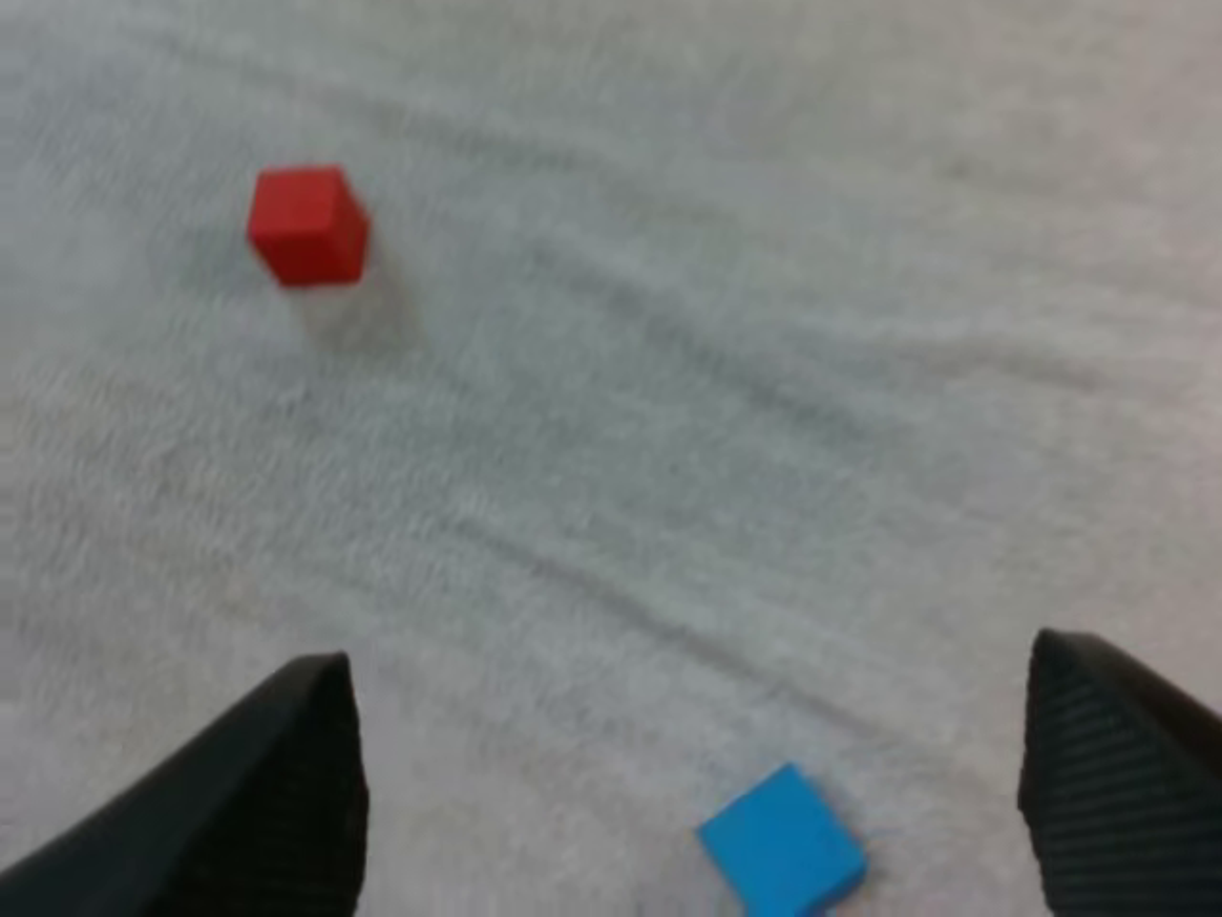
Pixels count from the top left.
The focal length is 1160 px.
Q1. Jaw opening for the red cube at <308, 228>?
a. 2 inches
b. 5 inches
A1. a.

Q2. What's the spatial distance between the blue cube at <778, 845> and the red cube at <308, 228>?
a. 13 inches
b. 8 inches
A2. a.

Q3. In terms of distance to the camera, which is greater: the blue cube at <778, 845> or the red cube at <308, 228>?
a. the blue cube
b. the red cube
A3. b.

